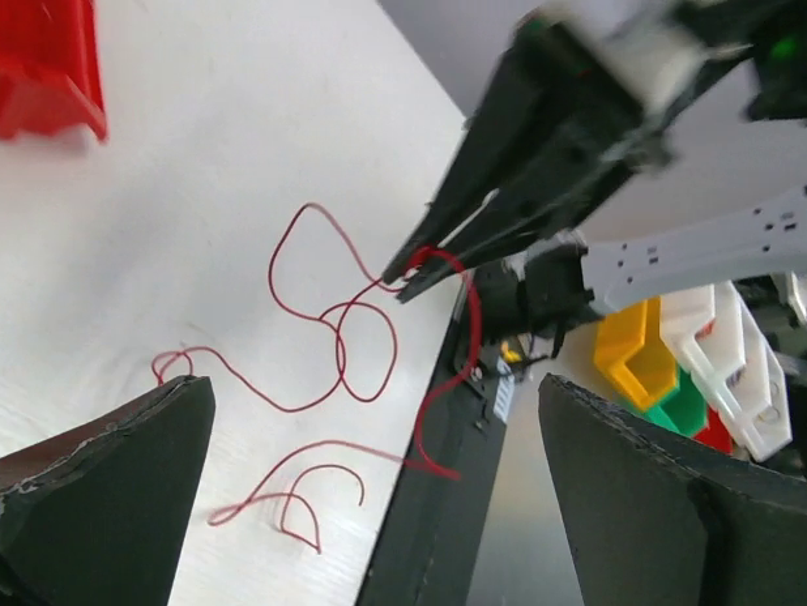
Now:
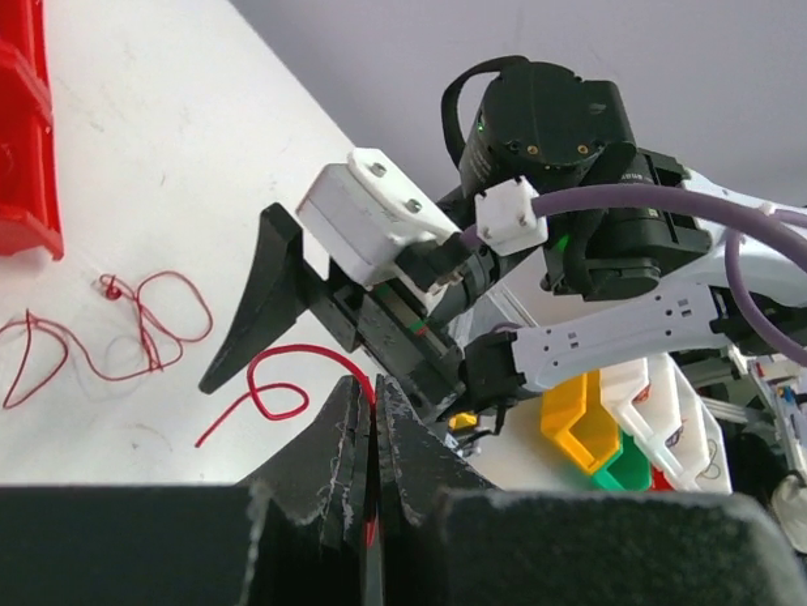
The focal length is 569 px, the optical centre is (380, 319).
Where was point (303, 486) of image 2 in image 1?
on the gripper
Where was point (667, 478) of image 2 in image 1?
[723, 419]
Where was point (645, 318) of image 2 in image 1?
[739, 232]
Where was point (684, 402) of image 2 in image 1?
[749, 342]
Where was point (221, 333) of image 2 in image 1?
[272, 237]
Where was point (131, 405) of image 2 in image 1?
[180, 303]
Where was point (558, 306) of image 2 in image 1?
[620, 233]
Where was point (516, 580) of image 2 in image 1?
on the gripper
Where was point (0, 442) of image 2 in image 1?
[47, 330]
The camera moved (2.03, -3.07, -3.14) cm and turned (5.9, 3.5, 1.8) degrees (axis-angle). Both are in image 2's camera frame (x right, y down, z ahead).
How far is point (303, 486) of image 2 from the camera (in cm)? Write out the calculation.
In image 1: it moves with the camera, so can't triangulate
Estimated depth ≈ 7.6 cm
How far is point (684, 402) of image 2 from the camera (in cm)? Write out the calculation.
In image 1: (749, 342)
Lens distortion: small
Corrected for the turn = (749, 342) rotated by (-5.9, -3.5, -1.8) degrees = (706, 388)
Parallax in x = 706 - 684 = 22 px
Pixels from centre = 706 - 380 = 326 px
Depth = (focal length * move right - pixels from centre * move ahead) / parallax = (569 * 2.03 - 326 * (-3.14)) / 22 = (1155.07 - (-1023.64)) / 22 = 2178.71 / 22 = 99.0 cm
